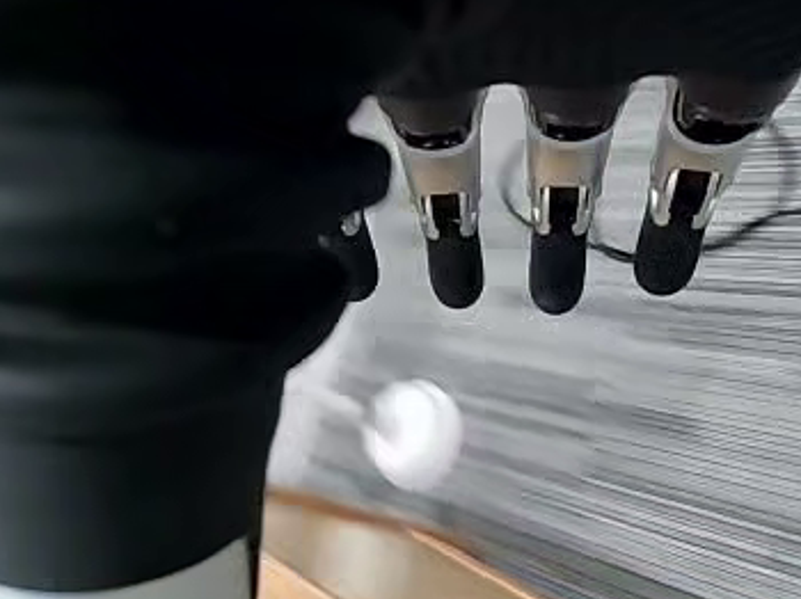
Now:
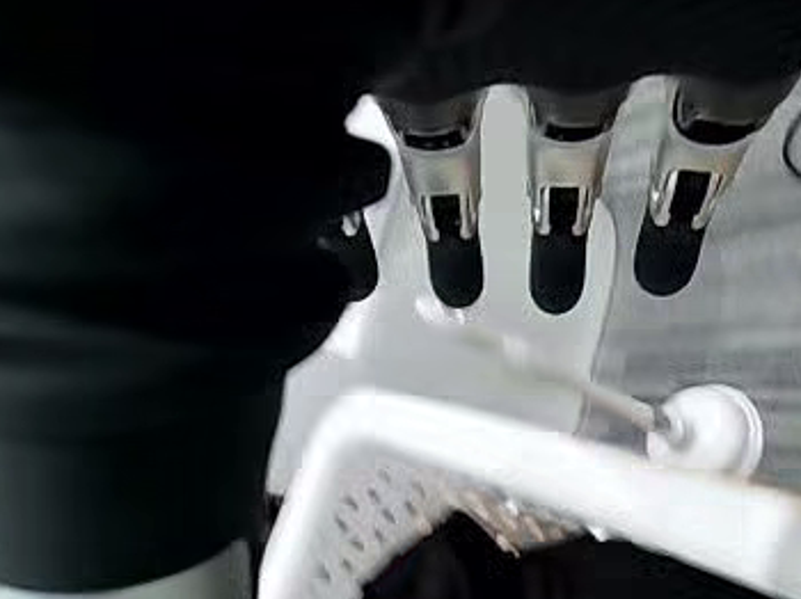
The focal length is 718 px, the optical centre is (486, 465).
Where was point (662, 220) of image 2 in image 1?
on the gripper
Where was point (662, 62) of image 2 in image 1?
on the gripper
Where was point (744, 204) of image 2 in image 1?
hidden
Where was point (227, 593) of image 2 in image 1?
on the gripper
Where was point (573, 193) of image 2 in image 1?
on the gripper
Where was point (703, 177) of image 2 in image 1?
on the gripper
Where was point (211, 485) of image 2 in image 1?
on the gripper
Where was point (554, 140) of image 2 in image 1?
on the gripper
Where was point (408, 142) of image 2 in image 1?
on the gripper
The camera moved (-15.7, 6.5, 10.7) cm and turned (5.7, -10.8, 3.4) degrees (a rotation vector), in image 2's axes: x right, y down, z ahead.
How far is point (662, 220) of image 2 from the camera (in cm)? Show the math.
Match in image 1: it moves with the camera, so can't triangulate
Estimated depth: about 16.9 cm
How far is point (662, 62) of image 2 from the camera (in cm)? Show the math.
Match in image 1: it moves with the camera, so can't triangulate
Estimated depth: about 7.8 cm
